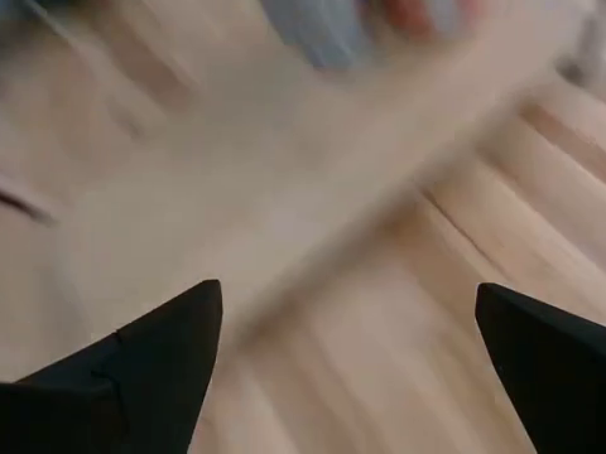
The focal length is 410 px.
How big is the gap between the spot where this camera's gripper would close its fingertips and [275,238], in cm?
17.0

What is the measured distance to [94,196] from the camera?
1.134 ft

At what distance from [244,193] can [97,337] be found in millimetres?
146

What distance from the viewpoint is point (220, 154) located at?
1.034 feet

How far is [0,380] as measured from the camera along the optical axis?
1.213ft

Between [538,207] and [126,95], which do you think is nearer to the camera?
[538,207]

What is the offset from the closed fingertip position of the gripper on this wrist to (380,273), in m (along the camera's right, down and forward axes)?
(0.040, 0.014, 0.179)

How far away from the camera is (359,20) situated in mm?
311

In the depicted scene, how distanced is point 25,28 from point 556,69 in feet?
2.029

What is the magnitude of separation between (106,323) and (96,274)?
1.64 inches

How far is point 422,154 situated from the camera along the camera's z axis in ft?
0.849

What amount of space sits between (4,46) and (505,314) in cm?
68.1

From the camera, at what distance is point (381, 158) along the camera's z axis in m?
0.268

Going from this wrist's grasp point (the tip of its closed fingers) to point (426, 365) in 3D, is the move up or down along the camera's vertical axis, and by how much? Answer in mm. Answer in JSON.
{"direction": "down", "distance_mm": 70}

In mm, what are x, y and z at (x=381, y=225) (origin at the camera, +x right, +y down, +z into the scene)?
(58, -1, 299)

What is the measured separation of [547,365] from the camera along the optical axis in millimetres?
77

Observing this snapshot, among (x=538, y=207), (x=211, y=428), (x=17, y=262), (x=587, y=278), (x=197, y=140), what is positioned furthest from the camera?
(x=17, y=262)

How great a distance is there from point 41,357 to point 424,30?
0.407m

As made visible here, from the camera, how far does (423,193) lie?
11.65 inches

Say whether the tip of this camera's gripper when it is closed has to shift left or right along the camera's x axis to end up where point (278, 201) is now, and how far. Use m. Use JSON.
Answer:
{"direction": "left", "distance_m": 0.032}

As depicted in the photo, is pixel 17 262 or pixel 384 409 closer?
pixel 384 409

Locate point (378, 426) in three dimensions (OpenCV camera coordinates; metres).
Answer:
(0.048, 0.126, 0.255)

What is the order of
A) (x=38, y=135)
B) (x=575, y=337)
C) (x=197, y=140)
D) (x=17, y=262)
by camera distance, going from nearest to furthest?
(x=575, y=337), (x=197, y=140), (x=17, y=262), (x=38, y=135)

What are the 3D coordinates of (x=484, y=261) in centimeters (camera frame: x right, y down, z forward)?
(12.1, 2.3, 26.7)

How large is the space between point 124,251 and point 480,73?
0.283 m

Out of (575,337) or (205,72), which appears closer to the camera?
(575,337)

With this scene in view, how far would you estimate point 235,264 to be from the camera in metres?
0.279
